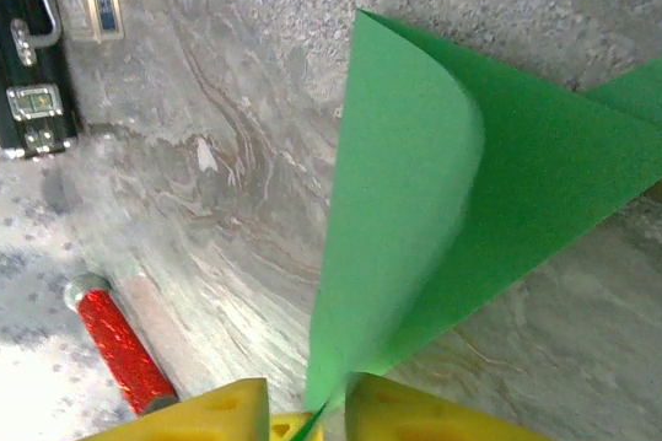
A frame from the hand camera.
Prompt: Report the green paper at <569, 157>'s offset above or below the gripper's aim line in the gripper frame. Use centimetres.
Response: up by 4.3

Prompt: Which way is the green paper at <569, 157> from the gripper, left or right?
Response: right

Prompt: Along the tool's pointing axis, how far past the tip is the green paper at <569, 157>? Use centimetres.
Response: 1.8

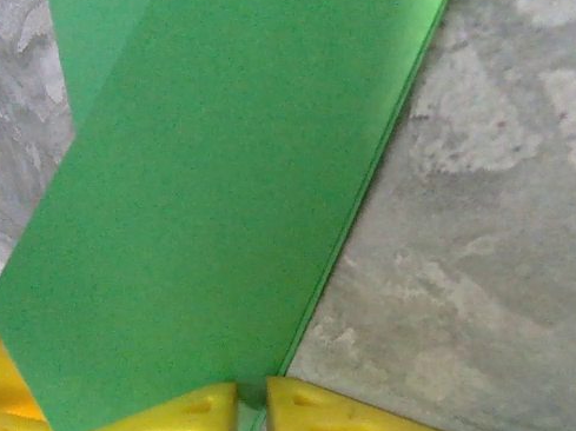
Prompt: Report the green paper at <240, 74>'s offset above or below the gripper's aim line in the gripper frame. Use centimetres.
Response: up by 6.3

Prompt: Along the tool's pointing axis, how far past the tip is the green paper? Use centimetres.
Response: 0.6

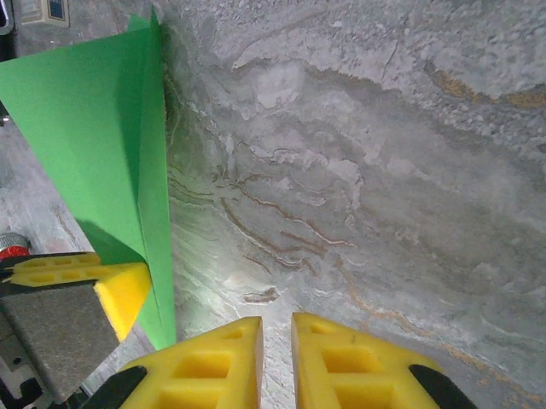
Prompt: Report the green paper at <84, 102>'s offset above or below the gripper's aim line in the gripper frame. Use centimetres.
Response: up by 4.9

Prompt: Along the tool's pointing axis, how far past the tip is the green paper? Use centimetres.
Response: 9.0

